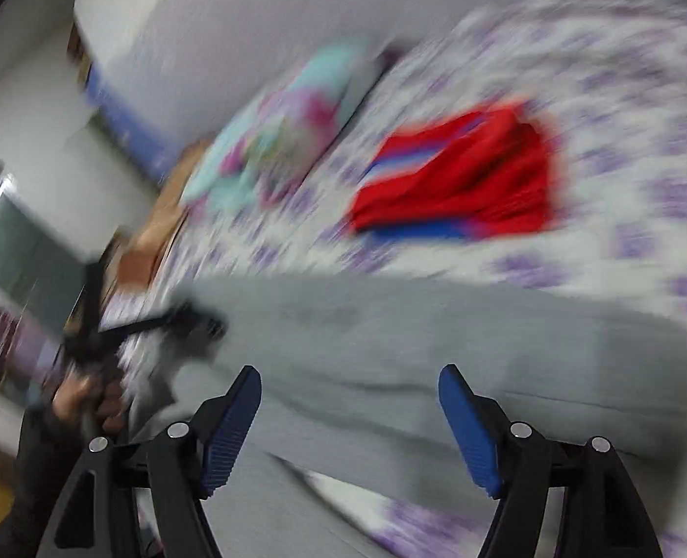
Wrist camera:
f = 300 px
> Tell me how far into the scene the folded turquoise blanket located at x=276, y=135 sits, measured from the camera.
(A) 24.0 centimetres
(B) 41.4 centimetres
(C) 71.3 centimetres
B
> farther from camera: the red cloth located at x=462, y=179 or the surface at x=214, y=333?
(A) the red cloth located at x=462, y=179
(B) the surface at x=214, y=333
B
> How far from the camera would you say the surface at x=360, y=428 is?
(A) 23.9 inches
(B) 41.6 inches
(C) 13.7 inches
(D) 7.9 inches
D
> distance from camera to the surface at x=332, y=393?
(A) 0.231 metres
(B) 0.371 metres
A
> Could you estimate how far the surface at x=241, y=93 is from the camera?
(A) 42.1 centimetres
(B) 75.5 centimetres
B
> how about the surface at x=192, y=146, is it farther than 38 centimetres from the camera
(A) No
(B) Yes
B
